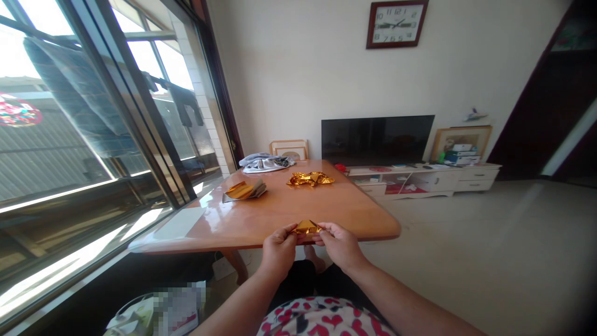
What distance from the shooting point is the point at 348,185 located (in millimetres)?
789

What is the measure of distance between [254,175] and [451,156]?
2516 millimetres

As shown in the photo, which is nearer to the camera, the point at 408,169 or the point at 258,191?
the point at 258,191

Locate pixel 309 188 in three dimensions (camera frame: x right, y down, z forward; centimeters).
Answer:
(5.0, 11.8, 79.7)

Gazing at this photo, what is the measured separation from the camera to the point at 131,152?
1703 mm

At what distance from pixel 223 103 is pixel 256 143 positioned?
0.624m

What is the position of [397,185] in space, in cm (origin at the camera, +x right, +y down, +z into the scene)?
(133.4, 24.5, 203.7)

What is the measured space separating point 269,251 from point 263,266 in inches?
1.29

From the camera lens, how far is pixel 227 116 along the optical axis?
1.498 metres

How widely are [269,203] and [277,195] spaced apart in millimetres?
83

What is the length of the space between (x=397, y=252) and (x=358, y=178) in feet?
3.304

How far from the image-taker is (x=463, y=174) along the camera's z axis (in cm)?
187.7

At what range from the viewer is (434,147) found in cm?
204.3

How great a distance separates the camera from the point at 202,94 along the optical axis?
143.2cm

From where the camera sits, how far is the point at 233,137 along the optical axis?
5.308 ft

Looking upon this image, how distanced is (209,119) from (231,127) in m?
0.262

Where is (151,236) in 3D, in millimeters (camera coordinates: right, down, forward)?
(-994, 569, 1002)

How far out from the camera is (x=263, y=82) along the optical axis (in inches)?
58.08

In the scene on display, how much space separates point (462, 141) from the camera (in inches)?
79.09
